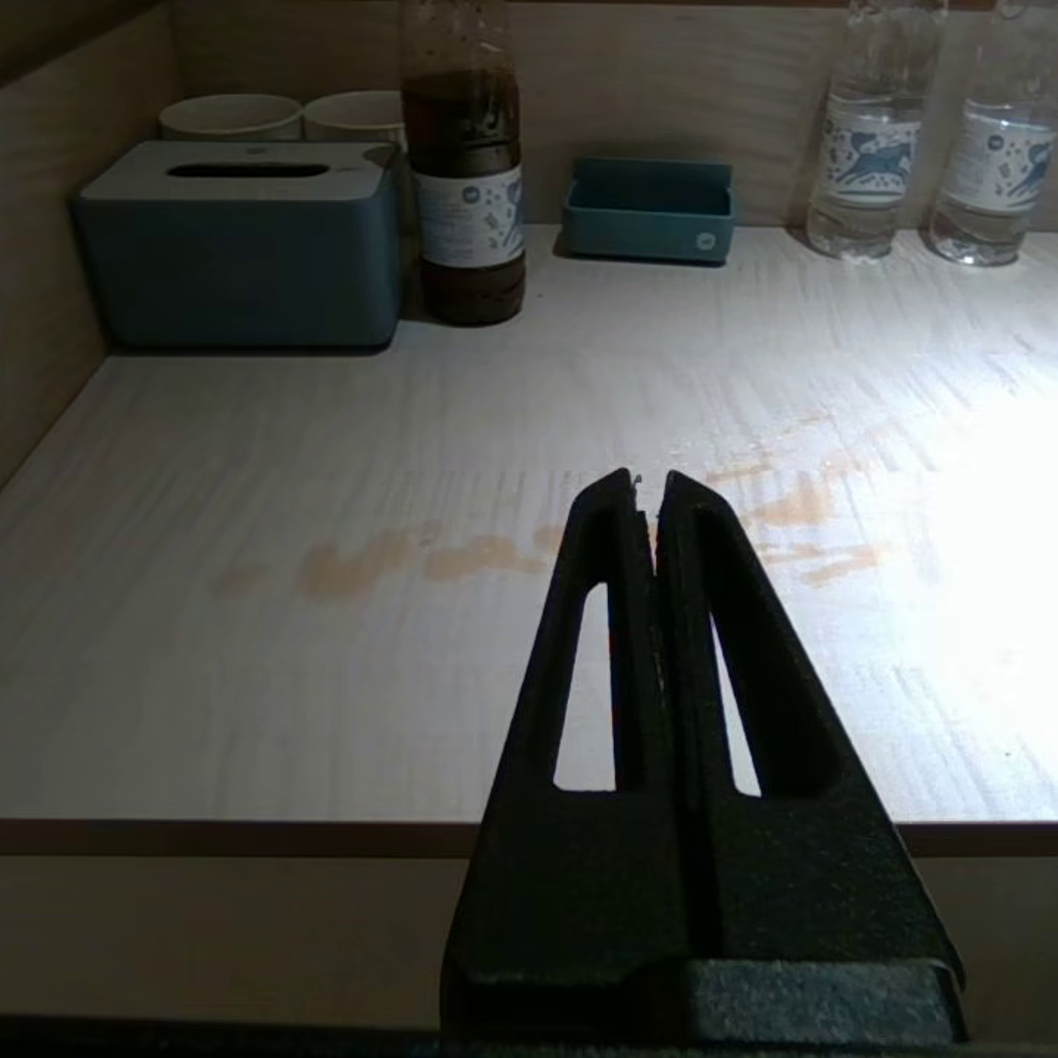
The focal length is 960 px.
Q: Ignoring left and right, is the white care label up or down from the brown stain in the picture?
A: Up.
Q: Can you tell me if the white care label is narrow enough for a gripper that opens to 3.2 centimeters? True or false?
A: False.
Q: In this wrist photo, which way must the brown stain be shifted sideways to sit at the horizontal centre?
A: Right.
